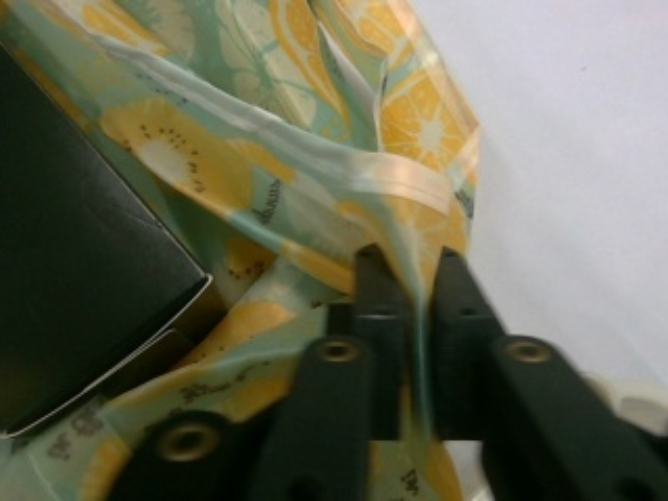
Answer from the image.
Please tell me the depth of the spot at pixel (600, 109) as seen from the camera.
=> 0.201 m
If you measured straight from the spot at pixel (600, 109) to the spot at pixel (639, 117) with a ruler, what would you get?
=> 0.020 m
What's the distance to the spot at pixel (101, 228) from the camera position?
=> 0.104 m
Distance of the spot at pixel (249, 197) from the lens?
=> 0.128 m
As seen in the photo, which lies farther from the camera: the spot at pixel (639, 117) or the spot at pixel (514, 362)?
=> The spot at pixel (639, 117)
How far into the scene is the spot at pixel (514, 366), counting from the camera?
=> 0.064 m
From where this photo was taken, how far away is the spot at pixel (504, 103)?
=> 0.196 m
